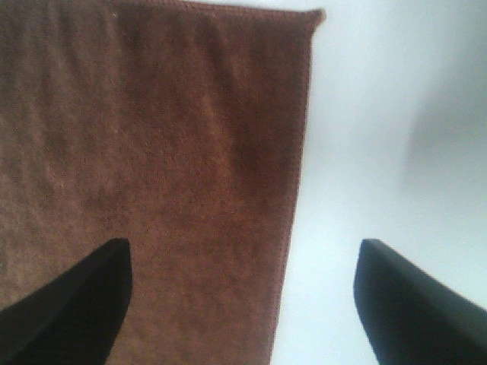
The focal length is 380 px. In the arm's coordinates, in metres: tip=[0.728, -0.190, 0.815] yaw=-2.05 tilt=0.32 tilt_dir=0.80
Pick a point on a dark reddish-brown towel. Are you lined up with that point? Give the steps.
Dark reddish-brown towel: at (153, 115)
Spot straight below the gripper: (281, 200)
Gap right in the picture ≈ -0.064 m
Gap up in the picture ≈ 0.037 m
Picture right, in the arm's axes = (cos(yaw), sin(yaw)) = (cos(-2.05), sin(-2.05)) = (-0.461, -0.887)
Picture up, in the arm's axes = (-sin(yaw), cos(yaw)) = (0.887, -0.461)
Move = gap right * picture right + gap up * picture up = -0.064 * (-0.461, -0.887) + 0.037 * (0.887, -0.461) = (0.062, 0.040) m
Goal = tip + move = (0.728, -0.190) + (0.062, 0.040) = (0.790, -0.150) m
Length of the move = sqrt(0.062^2 + 0.040^2) = 0.074 m
Lined up (within 0.02 m)? 0.074 >= 0.02, so no
